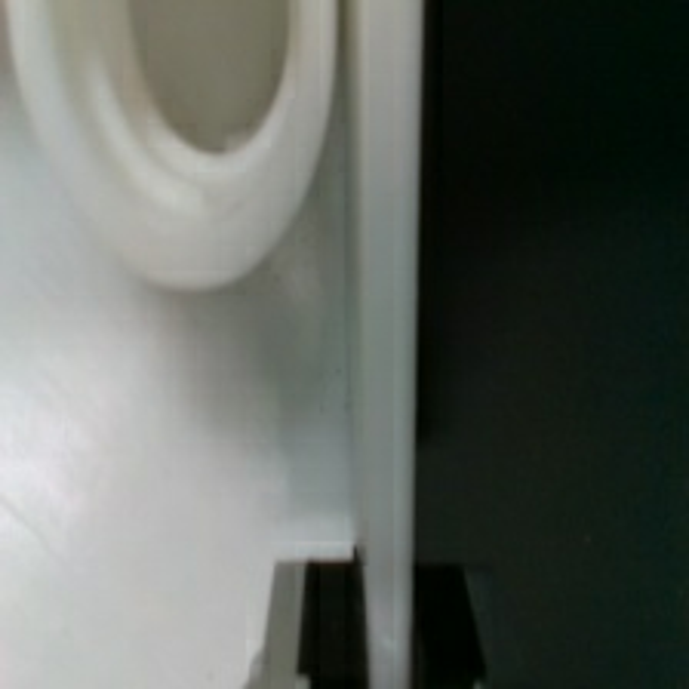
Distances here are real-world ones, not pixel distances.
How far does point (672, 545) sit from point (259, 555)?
9.0 centimetres

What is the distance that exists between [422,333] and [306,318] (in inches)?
0.85

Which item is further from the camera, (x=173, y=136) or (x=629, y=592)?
(x=629, y=592)

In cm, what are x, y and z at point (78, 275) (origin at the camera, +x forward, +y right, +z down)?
(8.1, -4.5, -0.6)

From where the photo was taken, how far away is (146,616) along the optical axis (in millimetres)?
98

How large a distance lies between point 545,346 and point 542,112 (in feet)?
0.068

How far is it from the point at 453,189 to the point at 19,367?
0.075 metres

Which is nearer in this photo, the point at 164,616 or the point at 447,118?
the point at 447,118

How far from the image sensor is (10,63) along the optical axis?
72 mm

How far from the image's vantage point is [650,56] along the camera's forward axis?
0.271 ft

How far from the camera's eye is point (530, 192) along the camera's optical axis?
7.1cm

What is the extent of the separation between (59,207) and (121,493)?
0.102 ft

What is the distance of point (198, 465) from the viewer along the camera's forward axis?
3.56 inches

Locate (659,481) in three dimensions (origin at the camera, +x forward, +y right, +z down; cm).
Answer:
(10.3, 6.6, 1.7)

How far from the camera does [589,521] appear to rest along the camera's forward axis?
0.299ft

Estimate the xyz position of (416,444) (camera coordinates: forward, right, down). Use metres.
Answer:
(0.079, 0.011, 0.010)

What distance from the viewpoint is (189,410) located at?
88 millimetres

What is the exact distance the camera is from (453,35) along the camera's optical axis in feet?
0.217

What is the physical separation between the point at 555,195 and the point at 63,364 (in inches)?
3.28

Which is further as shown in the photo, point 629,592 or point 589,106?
point 629,592

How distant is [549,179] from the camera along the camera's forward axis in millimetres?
73
